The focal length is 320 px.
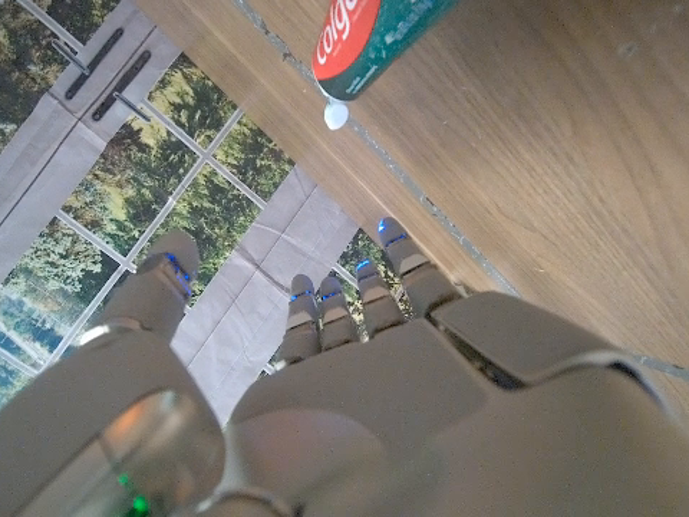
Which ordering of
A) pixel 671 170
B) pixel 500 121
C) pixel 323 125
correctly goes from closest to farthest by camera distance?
pixel 671 170 → pixel 500 121 → pixel 323 125

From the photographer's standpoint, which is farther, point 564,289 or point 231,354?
point 231,354

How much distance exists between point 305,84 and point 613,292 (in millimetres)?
282

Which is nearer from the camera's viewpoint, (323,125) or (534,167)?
(534,167)

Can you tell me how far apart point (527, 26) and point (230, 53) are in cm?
32.9

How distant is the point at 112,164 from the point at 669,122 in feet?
1.937

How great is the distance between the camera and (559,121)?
15.5cm

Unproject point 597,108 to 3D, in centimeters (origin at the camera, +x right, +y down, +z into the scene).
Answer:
(10.3, -5.6, 13.9)

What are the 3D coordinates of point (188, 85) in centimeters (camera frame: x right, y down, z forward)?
(-24.5, -24.8, 49.3)

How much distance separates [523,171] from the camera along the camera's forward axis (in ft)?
0.639

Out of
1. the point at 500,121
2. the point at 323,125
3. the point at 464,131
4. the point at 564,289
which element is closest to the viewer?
the point at 500,121

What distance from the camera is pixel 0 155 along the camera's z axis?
43.7 centimetres

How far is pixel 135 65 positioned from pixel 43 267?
310 mm

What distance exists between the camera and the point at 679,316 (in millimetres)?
201

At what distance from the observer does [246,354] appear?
0.525 metres

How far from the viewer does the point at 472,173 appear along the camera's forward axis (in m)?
0.228

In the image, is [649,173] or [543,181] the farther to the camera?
[543,181]

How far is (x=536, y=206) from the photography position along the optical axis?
0.211 metres

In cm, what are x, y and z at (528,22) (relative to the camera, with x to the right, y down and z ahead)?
(7.1, -8.4, 13.1)

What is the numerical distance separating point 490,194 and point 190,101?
47.0 cm

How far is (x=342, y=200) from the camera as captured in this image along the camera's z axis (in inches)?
20.29

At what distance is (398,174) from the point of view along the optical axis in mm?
306

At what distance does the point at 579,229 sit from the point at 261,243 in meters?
0.431
